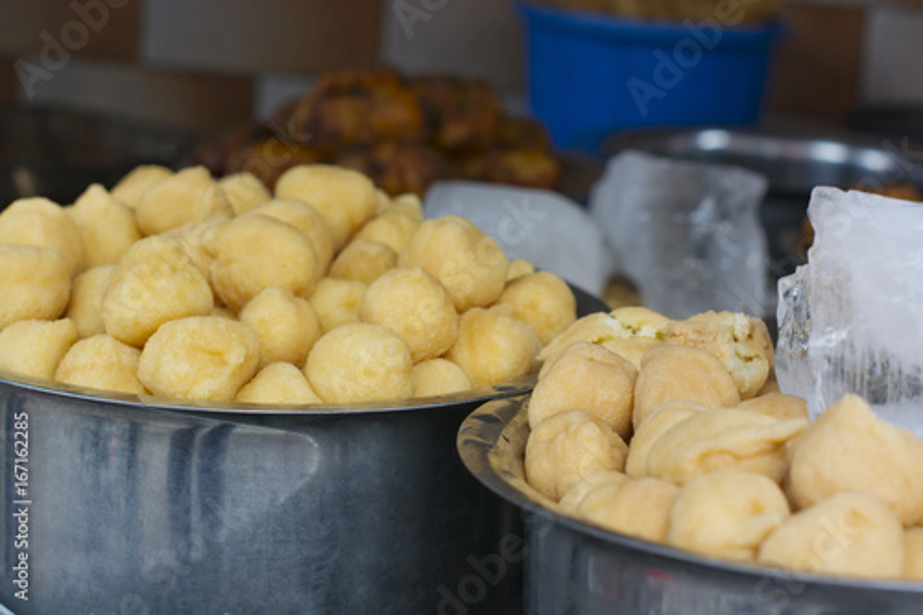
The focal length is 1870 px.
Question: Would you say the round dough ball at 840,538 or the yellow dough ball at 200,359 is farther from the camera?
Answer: the yellow dough ball

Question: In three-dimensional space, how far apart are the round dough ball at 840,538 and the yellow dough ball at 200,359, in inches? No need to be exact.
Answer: ~13 inches

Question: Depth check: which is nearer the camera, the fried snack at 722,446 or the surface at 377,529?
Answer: the fried snack at 722,446

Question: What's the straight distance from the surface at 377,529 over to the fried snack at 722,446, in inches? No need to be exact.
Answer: ~8 inches

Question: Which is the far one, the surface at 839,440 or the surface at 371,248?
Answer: the surface at 371,248

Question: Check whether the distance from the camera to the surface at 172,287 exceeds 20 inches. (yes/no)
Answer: yes

